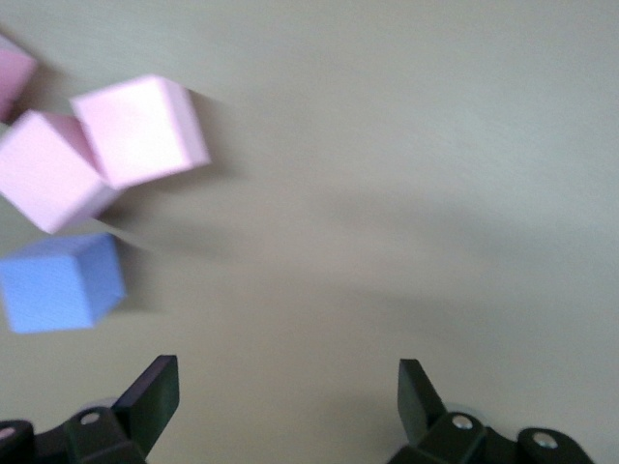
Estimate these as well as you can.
Turn the image upside down: which of the pale pink block at (50, 179) or the blue block at (61, 282) would now appear higher?
A: the blue block B: the pale pink block
Answer: A
On a round trip from its current spot to the pink cube at (17, 67) and back, does the gripper's outbound leg head left in the camera view?
A: no B: yes
Answer: B
Suppose the pale pink block at (50, 179) moved straight down the image without any sideways drift. Would it end up in the left half of the frame?
A: no B: yes
Answer: B
